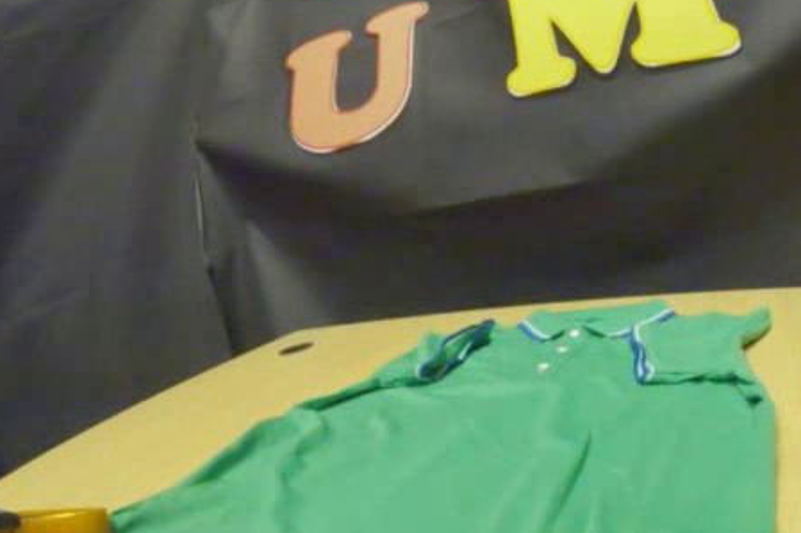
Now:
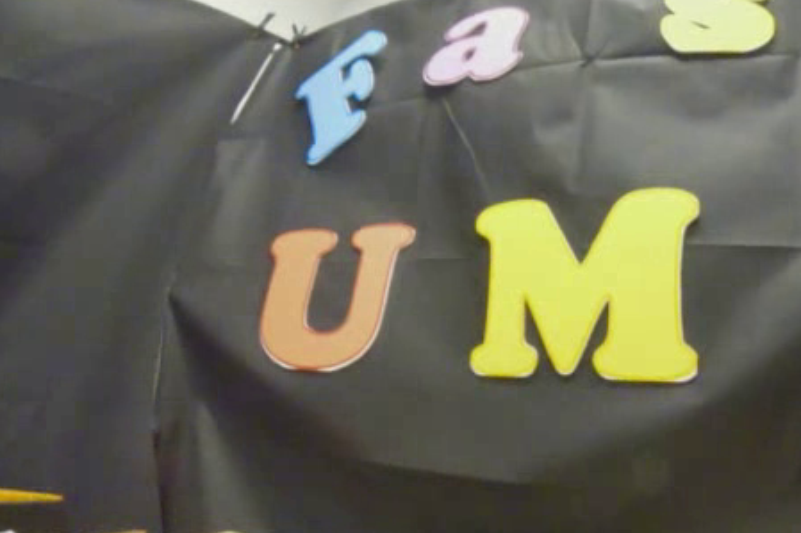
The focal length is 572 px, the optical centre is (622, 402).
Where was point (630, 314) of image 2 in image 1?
[660, 7]
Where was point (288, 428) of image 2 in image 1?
[336, 208]
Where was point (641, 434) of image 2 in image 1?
[696, 109]
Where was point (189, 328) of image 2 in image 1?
[220, 159]
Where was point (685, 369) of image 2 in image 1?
[729, 43]
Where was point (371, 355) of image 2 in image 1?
[407, 112]
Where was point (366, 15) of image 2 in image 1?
out of view
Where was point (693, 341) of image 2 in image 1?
[729, 19]
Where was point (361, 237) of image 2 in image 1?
[374, 25]
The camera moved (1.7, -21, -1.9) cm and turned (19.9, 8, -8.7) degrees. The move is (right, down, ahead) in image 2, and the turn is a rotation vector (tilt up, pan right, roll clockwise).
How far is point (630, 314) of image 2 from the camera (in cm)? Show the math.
Match in image 1: (660, 7)
Lens distortion: too large to triangulate
Depth ≈ 78.8 cm
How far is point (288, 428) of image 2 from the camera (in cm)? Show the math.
Match in image 1: (336, 208)
Lens distortion: too large to triangulate
Depth ≈ 88.2 cm
